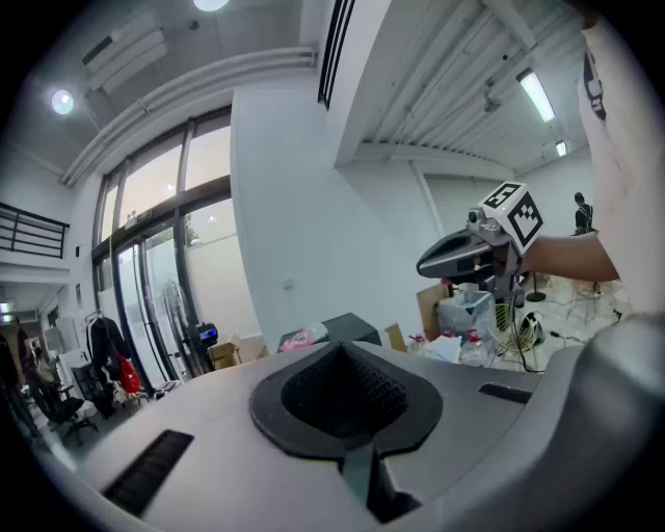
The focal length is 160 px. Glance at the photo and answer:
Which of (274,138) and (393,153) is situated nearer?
(274,138)

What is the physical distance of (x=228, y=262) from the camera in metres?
1.70

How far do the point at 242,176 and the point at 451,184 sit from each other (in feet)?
10.78

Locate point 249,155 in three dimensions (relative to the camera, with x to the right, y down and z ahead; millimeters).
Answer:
(-1022, -1314, 1497)

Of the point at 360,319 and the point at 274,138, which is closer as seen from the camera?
the point at 360,319

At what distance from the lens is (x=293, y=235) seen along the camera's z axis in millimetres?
1546

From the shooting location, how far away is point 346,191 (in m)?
1.70

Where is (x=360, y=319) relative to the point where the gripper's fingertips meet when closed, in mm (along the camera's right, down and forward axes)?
(165, 337, 994)

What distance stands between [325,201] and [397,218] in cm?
89.0

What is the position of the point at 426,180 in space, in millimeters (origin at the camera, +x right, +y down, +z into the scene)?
(1463, -1395, 2162)

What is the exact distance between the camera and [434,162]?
2035 millimetres

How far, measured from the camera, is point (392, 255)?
1751mm

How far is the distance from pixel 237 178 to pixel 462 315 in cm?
287.1

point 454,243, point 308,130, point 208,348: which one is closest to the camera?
point 454,243

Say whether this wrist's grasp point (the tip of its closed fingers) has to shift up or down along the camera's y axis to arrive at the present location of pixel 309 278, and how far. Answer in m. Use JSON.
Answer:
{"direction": "down", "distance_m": 0.076}

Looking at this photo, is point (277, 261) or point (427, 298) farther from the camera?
point (427, 298)

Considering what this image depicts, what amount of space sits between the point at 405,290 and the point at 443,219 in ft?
4.51

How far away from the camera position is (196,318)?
1.54 metres

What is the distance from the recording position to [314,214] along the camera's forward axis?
5.264 feet

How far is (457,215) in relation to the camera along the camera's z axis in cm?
221.9

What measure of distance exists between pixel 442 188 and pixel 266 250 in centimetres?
285.4

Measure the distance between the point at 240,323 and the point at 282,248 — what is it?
42.80 inches

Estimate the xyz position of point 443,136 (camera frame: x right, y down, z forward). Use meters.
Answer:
(1.592, -1.934, 1.670)

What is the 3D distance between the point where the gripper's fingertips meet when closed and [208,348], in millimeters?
1202

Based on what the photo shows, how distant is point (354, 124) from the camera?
3.641ft

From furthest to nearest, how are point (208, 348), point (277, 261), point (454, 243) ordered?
1. point (277, 261)
2. point (208, 348)
3. point (454, 243)

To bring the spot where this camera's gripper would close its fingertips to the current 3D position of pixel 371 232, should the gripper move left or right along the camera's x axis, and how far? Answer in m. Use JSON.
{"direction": "right", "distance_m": 0.387}
